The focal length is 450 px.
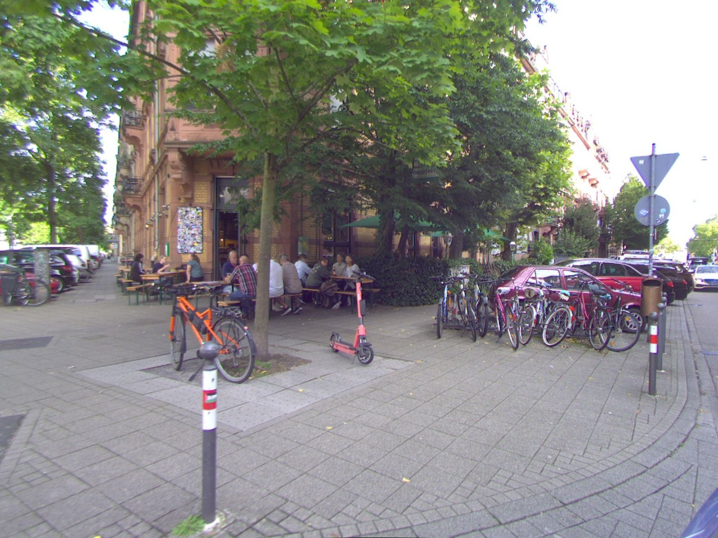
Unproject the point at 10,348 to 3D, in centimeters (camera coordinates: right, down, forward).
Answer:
(-500, 110, 666)

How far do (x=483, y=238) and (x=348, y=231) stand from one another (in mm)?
5436

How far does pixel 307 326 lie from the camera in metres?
8.50

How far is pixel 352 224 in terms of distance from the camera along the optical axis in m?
15.4

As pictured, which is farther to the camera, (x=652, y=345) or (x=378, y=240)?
(x=378, y=240)

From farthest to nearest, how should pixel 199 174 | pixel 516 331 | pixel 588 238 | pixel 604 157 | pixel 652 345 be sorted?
pixel 604 157 > pixel 588 238 > pixel 199 174 > pixel 652 345 > pixel 516 331

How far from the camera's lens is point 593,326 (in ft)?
24.9

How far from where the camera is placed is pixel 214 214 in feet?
46.8

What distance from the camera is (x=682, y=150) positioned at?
26.6 feet

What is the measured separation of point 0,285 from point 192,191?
17.4 feet

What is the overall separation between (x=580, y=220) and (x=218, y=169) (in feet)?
110

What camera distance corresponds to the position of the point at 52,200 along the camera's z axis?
3590 centimetres

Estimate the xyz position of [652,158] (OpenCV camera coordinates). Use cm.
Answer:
(572, -208, 841)

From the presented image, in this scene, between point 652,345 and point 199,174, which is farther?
point 199,174

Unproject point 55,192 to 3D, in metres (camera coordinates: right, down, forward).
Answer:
(-19.76, -4.82, 29.94)

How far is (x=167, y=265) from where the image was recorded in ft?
43.8

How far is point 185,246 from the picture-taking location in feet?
46.6

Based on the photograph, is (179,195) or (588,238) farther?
(588,238)

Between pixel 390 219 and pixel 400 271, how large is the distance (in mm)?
1414

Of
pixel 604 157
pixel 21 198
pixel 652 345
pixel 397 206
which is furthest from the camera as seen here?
pixel 604 157

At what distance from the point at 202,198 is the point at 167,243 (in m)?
1.89

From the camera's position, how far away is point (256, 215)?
33.9ft

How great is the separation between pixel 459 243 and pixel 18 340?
13961 mm
